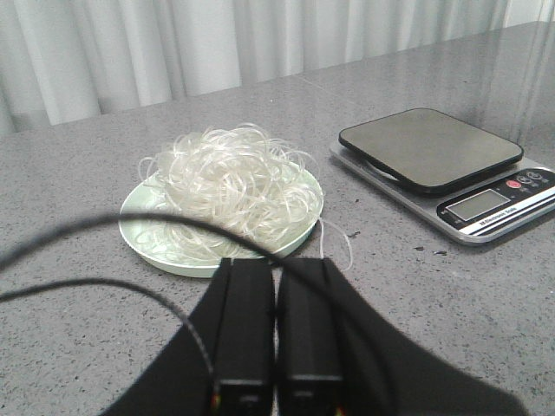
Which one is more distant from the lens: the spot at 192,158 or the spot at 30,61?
spot at 30,61
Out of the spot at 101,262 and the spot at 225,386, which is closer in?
spot at 225,386
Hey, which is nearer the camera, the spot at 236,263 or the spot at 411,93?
spot at 236,263
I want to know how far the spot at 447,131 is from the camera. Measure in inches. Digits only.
17.7
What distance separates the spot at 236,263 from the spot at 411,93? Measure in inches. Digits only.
24.3
